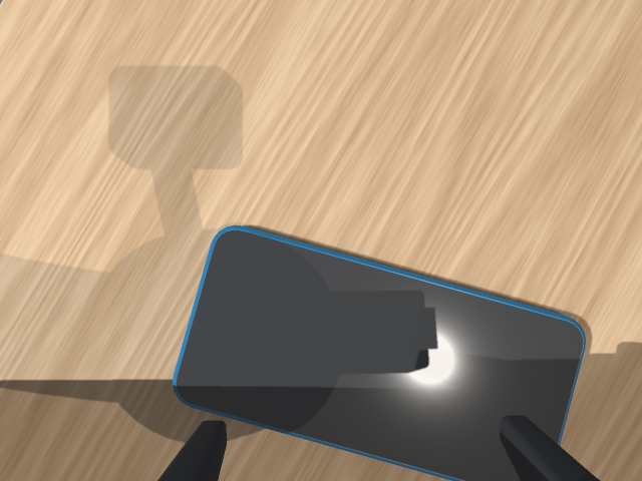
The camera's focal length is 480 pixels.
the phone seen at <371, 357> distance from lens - 7.5 inches
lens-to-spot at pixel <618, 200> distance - 7.9 inches
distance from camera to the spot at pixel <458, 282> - 7.8 inches
